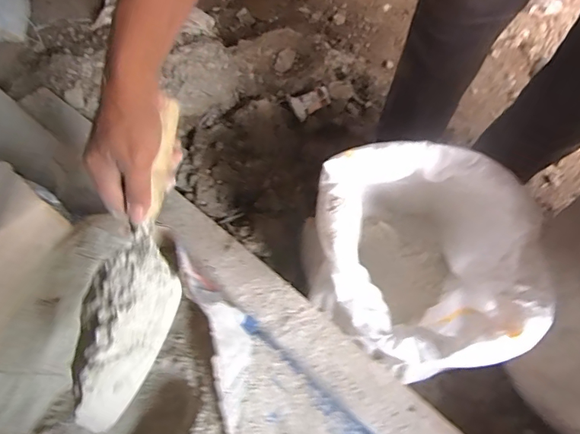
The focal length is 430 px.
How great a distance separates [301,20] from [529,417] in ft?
3.296

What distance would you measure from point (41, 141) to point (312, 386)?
0.601m

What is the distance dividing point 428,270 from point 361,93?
0.491 metres

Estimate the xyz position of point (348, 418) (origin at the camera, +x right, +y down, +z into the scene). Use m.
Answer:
(0.075, 0.261, 0.558)

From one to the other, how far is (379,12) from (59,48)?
0.807 meters

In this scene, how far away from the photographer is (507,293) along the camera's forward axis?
1.600ft

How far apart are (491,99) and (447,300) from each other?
2.030ft

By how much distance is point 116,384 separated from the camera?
34.6 centimetres

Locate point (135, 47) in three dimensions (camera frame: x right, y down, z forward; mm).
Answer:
(-128, -141, 350)

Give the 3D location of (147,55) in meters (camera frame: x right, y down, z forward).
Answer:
(-0.122, -0.138, 0.359)

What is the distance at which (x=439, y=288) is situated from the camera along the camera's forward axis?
0.684m

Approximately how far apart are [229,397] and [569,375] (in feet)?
1.317

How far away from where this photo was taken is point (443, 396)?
0.781 meters

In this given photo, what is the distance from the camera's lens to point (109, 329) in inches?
13.17

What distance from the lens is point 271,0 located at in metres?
1.171

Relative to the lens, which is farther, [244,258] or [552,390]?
[244,258]

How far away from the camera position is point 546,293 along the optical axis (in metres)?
0.465

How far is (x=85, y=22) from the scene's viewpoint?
104.3 centimetres

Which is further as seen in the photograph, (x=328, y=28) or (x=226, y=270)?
(x=328, y=28)

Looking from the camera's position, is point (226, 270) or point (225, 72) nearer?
point (226, 270)

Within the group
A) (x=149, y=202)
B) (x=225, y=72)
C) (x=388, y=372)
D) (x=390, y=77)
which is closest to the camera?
(x=149, y=202)

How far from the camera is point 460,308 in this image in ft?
1.841

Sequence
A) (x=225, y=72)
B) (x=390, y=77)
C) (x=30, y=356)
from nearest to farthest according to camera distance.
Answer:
(x=30, y=356)
(x=225, y=72)
(x=390, y=77)
